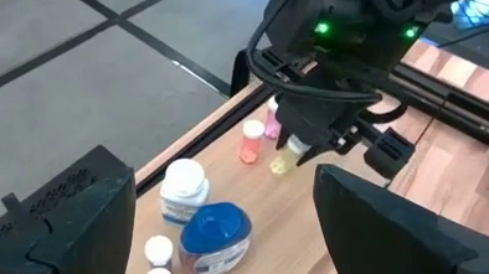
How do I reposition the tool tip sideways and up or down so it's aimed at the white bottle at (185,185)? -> Left by 1.3 cm, then down by 15.1 cm
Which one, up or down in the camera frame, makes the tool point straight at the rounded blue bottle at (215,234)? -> Down
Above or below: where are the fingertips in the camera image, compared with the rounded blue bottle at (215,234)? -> Above
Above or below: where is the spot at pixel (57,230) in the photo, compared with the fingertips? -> Below
